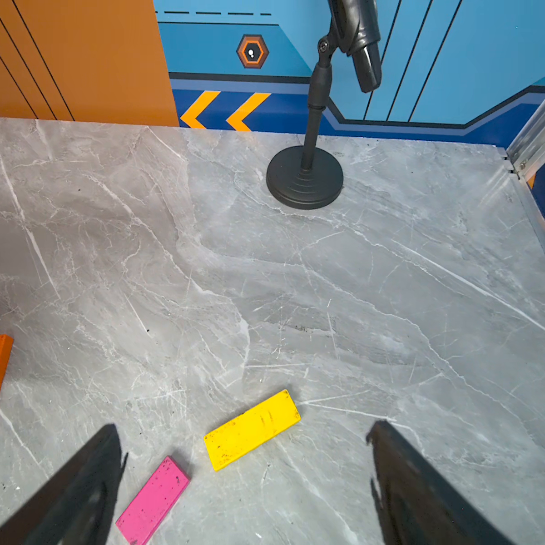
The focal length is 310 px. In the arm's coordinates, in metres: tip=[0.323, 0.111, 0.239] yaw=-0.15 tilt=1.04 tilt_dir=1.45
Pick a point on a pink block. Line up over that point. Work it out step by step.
Pink block: at (140, 521)
Where the gripper would land: (257, 465)
Offset right in the image ≈ -0.099 m
Offset up in the image ≈ -0.039 m
Image right, in the arm's axes = (cos(yaw), sin(yaw)) = (cos(-0.15), sin(-0.15)) = (0.989, -0.149)
Image up, in the arm's axes = (-sin(yaw), cos(yaw)) = (0.149, 0.989)
Move = offset right * image right + offset up * image up = -0.099 * (0.989, -0.149) + (-0.039) * (0.149, 0.989) = (-0.104, -0.024) m
New position = tip + move = (0.323, 0.111) + (-0.104, -0.024) = (0.219, 0.087) m
Distance to move = sqrt((-0.104)^2 + (-0.024)^2) = 0.107 m
Lined up already (within 0.02 m)? 0.107 >= 0.02, so no
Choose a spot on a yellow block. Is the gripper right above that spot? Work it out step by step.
Yellow block: at (252, 428)
Where the gripper would land: (257, 465)
Offset right in the image ≈ -0.005 m
Offset up in the image ≈ 0.028 m
Image right, in the arm's axes = (cos(yaw), sin(yaw)) = (cos(-0.15), sin(-0.15)) = (0.989, -0.149)
Image up, in the arm's axes = (-sin(yaw), cos(yaw)) = (0.149, 0.989)
Move = offset right * image right + offset up * image up = -0.005 * (0.989, -0.149) + 0.028 * (0.149, 0.989) = (-0.001, 0.028) m
New position = tip + move = (0.323, 0.111) + (-0.001, 0.028) = (0.322, 0.139) m
Distance to move = sqrt((-0.001)^2 + 0.028^2) = 0.028 m
Lined up (within 0.02 m)? 0.028 >= 0.02, so no
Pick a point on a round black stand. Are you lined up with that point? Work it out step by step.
Round black stand: at (306, 190)
Where the gripper would land: (257, 465)
Offset right in the image ≈ 0.072 m
Offset up in the image ≈ 0.313 m
Image right, in the arm's axes = (cos(yaw), sin(yaw)) = (cos(-0.15), sin(-0.15)) = (0.989, -0.149)
Image up, in the arm's axes = (-sin(yaw), cos(yaw)) = (0.149, 0.989)
Move = offset right * image right + offset up * image up = 0.072 * (0.989, -0.149) + 0.313 * (0.149, 0.989) = (0.118, 0.299) m
New position = tip + move = (0.323, 0.111) + (0.118, 0.299) = (0.441, 0.410) m
Distance to move = sqrt(0.118^2 + 0.299^2) = 0.321 m
Lined up (within 0.02 m)? 0.321 >= 0.02, so no
